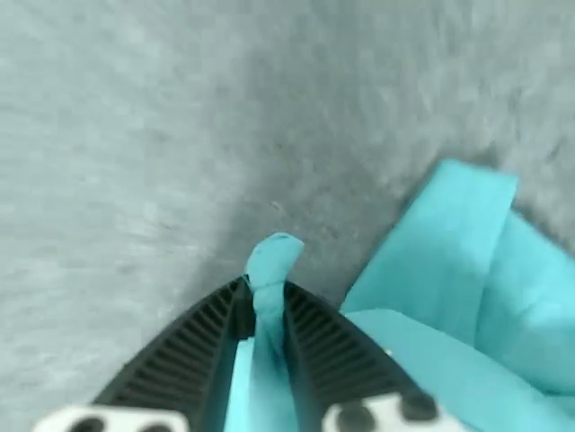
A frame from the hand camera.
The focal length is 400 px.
**What is the depth value of the point at x=160, y=167, in inches? Digits only.**
7.8

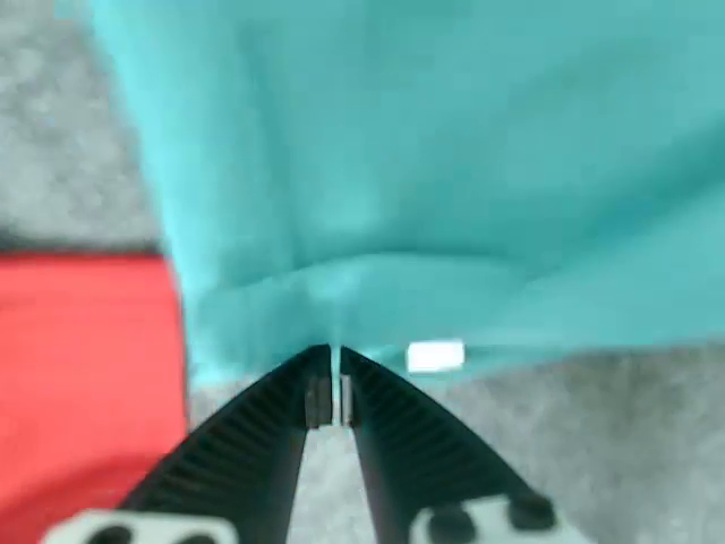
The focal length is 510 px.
**What is the depth value of the point at x=506, y=304, in inches? Digits only.**
5.6

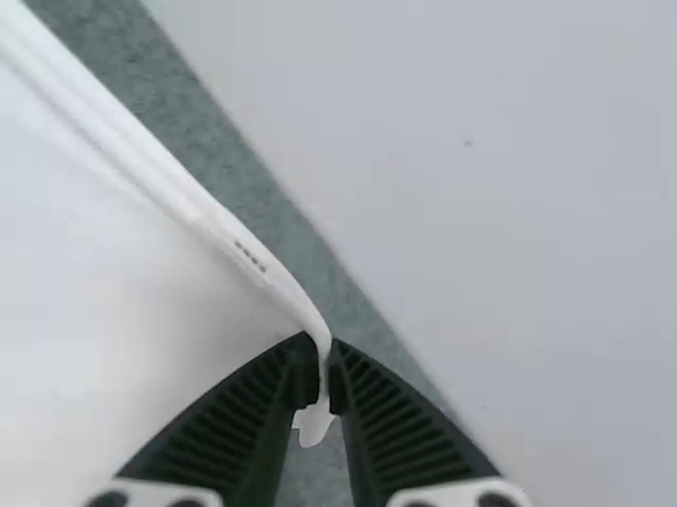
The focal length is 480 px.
**What is the depth value of the point at x=352, y=282, in inches? Digits only.**
14.5

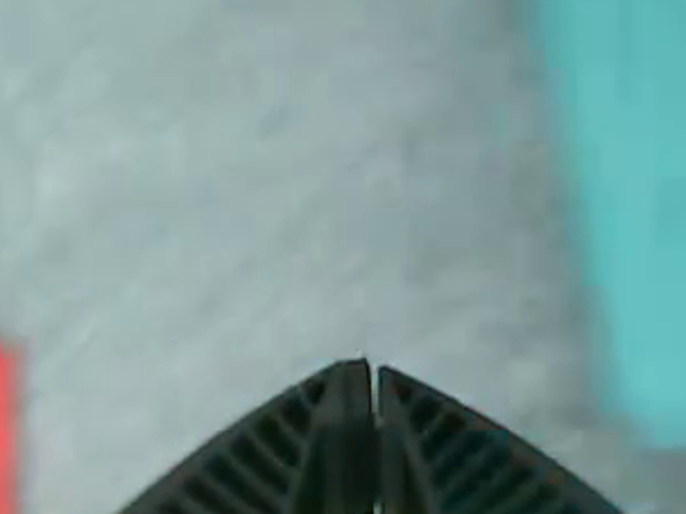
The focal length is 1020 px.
**What is the depth value of the point at x=481, y=186, in inches? Digits only.**
9.9

